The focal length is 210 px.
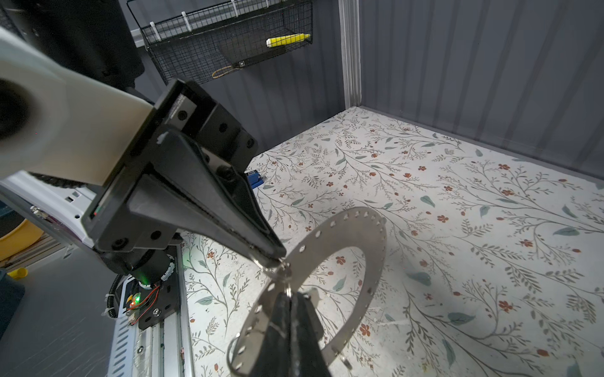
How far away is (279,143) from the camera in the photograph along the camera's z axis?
2.582 ft

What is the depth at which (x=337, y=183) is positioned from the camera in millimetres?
522

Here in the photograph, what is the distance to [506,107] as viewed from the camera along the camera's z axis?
1.513 ft

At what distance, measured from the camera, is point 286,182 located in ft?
1.893

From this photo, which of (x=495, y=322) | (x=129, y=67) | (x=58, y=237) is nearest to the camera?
(x=129, y=67)

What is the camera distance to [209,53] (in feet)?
1.815

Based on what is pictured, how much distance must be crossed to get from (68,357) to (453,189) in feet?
2.495

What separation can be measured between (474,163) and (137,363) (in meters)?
0.722

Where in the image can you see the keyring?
(371, 261)

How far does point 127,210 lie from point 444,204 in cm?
48.1

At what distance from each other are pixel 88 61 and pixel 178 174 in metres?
0.103

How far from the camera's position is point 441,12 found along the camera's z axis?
488 mm

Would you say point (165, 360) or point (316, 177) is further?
point (316, 177)

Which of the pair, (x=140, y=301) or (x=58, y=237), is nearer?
(x=140, y=301)

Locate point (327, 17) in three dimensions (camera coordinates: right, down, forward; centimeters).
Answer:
(11.6, -49.7, 67.4)

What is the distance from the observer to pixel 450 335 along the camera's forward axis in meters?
0.267

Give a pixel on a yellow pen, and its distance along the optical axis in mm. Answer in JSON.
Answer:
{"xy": [287, 40], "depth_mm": 497}

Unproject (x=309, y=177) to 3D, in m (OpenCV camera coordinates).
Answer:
(0.048, -0.016, 0.568)

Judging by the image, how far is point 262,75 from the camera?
65.6 cm
